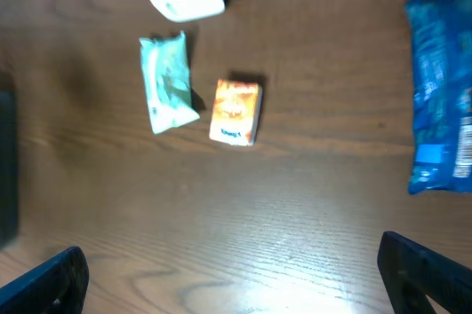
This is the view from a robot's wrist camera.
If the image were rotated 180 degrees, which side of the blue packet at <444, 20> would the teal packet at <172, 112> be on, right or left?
Right.
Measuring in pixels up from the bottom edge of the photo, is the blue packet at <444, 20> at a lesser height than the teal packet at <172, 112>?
No.
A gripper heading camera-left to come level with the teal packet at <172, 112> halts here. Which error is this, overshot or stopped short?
Stopped short.
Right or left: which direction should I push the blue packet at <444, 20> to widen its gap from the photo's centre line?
Right.
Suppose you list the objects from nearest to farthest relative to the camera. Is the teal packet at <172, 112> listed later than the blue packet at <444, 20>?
Yes.
